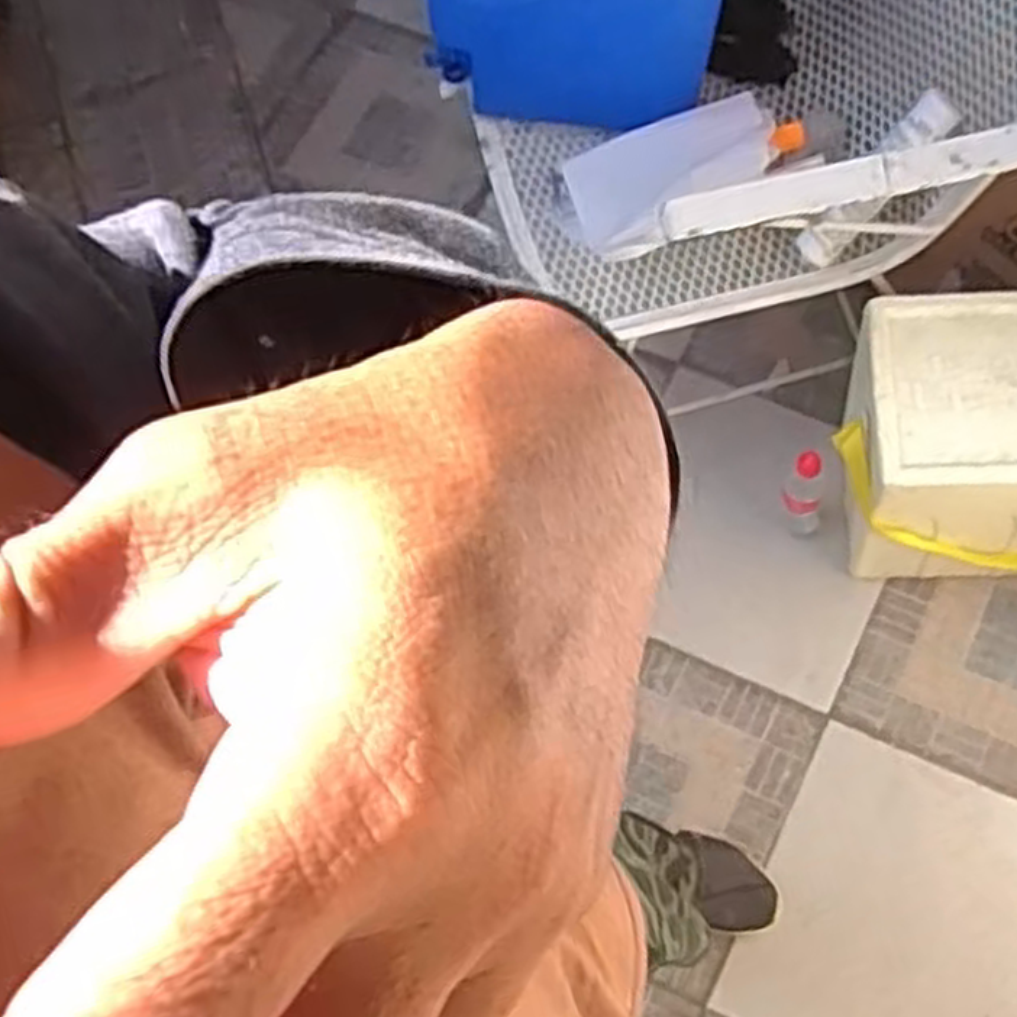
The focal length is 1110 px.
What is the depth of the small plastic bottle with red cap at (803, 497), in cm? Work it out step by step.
Opposite edges: (808, 449), (799, 535)
Actual size ≈ 11.3 cm
Size in pixels = √((808 - 799)² + (535 - 449)²) = 86 px
Distance = focal length · actual size / size in pixels = 1110 · 11.3 / 86 = 145.8 cm
